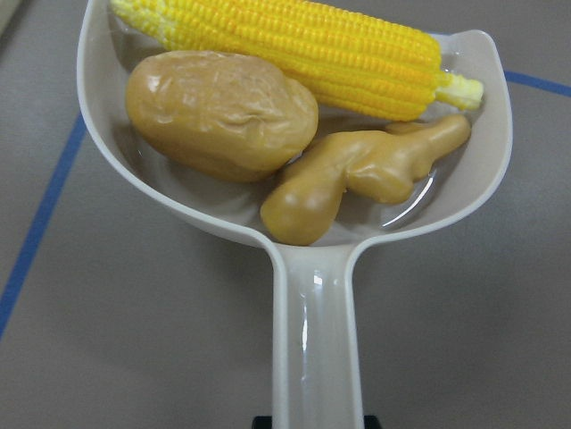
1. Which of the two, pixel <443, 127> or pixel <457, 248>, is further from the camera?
pixel <457, 248>
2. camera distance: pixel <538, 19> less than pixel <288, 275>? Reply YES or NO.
NO
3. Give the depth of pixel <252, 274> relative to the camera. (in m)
approximately 0.272 m
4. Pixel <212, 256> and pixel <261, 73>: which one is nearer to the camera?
pixel <261, 73>
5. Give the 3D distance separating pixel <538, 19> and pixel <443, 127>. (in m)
approximately 0.242 m
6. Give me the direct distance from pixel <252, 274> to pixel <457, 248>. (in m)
approximately 0.143 m
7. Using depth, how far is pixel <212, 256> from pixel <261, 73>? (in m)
approximately 0.130 m
